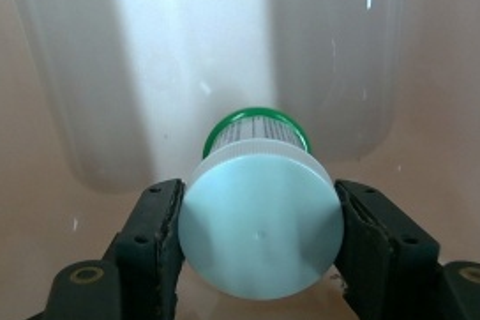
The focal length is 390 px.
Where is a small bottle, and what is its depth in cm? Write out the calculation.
Location: (260, 220)
Edge pixels: (192, 176), (341, 241)
Size in the image = √((341 − 192)² + (241 − 176)²) = 163 px
Actual size ≈ 3.4 cm
Depth = focal length × actual size / size in the image = 390 × 3.4 / 163 = 8.1 cm
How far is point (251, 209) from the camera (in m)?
0.076
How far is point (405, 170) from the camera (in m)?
0.183
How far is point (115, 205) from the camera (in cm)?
17.7
